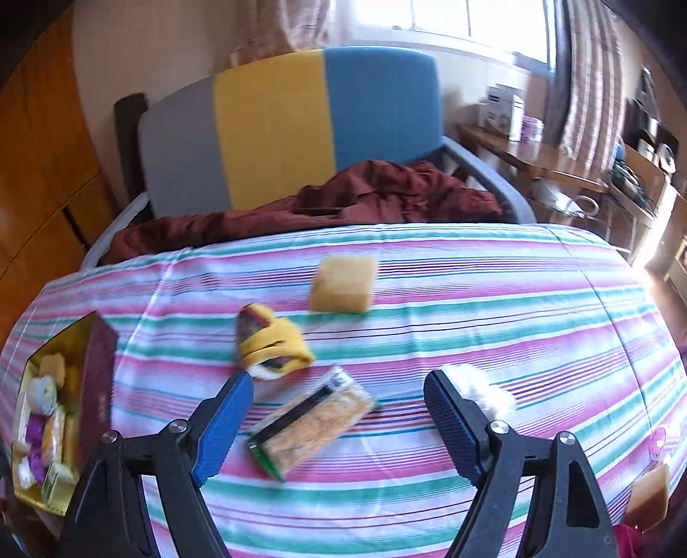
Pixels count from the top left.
Tell me the width of the rolled sock in the real world. (in m) Round it. Just the number. Answer: 0.06
Which one is deeper in the image, the snack packet or the striped desk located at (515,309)? Answer: striped desk
camera to the rolled sock distance pls
(in m) Round it. Just the number. Answer: 0.22
What's the length of the vector from the rolled sock located at (272,344) to the striped desk? (in m) Round it. Just the number. Answer: 0.27
